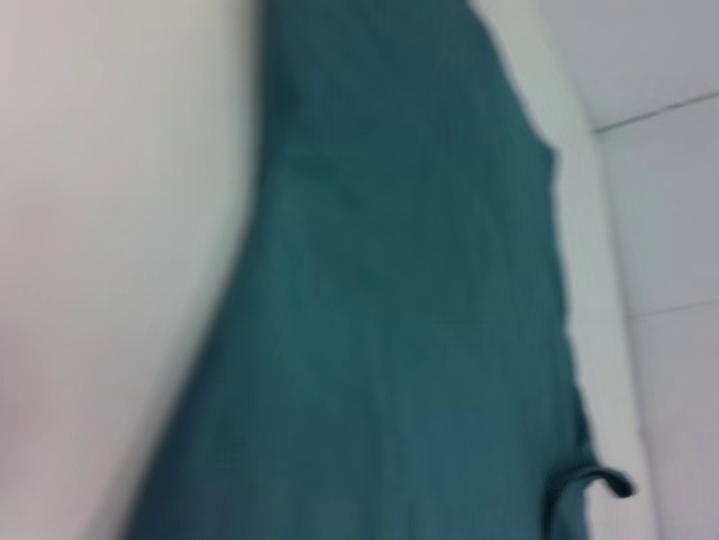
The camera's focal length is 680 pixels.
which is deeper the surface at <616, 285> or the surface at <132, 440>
The surface at <616, 285> is the farther one.
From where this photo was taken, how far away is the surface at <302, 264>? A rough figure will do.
I'd say 316 mm.
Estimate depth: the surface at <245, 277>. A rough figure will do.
Roughly 281 mm.
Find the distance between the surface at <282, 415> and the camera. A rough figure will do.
279 mm.
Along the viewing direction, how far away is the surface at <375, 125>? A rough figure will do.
Maybe 430 mm.
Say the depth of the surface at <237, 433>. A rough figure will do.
Close to 254 mm.
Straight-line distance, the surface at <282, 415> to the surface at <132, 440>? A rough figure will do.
Straight line: 73 mm.
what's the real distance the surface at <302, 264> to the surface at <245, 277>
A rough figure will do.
41 mm
